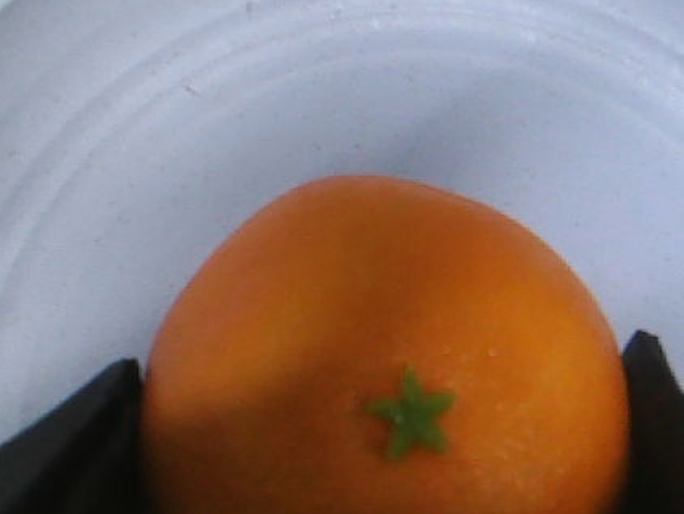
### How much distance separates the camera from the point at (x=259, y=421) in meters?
0.091

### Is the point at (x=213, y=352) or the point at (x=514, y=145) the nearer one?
point at (x=213, y=352)

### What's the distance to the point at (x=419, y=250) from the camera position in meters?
0.098

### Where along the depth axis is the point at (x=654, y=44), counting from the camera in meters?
0.168

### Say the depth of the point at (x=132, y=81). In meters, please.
0.167

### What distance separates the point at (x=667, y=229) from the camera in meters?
0.171

